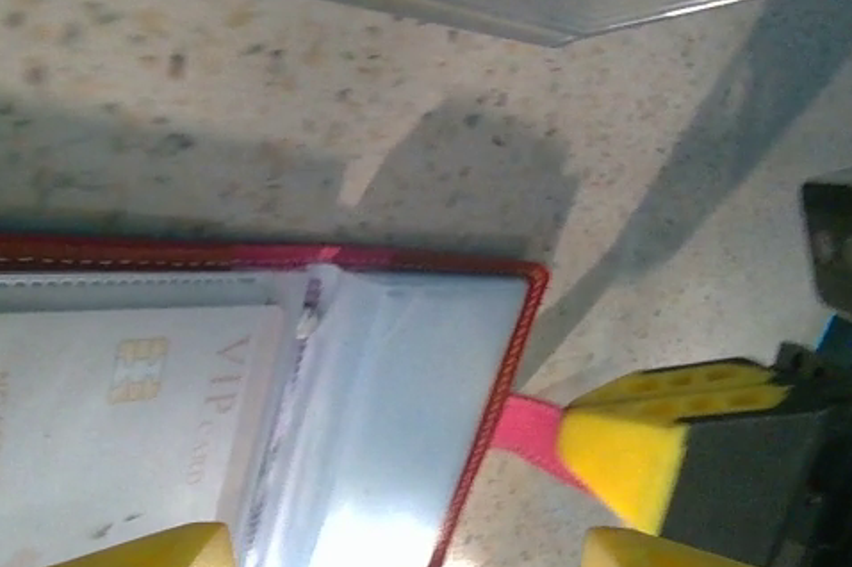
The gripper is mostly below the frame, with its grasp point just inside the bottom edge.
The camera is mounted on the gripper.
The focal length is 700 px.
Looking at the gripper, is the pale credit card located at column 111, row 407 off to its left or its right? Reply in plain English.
Hmm, left.

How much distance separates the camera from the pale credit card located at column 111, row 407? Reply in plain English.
Close to 11cm.

